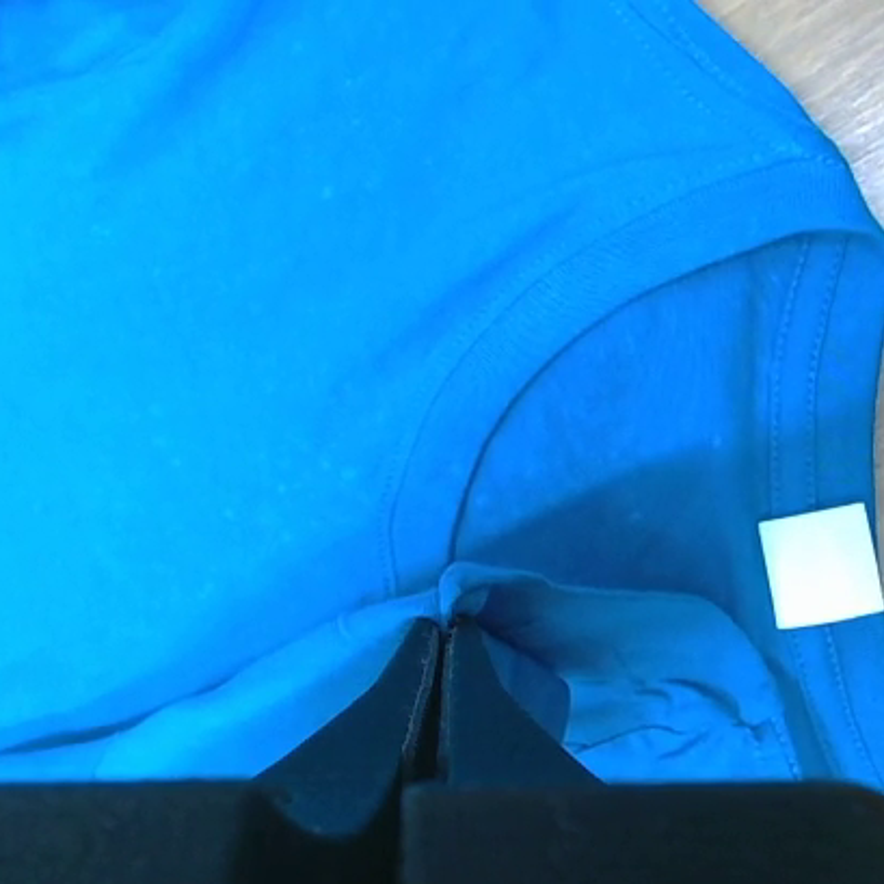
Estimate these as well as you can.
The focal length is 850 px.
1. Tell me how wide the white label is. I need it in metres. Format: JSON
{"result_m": 0.024}
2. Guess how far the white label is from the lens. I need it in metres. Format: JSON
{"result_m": 0.196}
